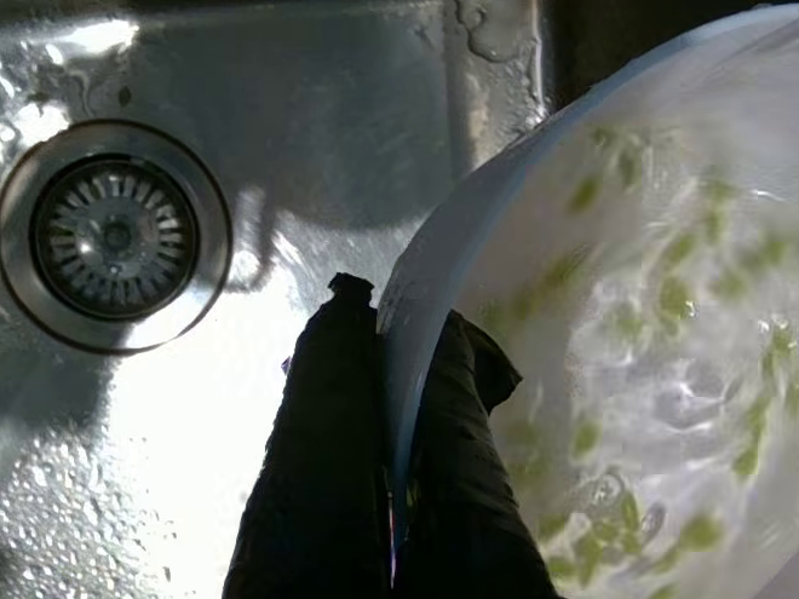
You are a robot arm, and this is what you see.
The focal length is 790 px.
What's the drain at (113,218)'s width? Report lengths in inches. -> 4.3
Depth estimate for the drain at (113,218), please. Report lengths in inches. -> 15.1
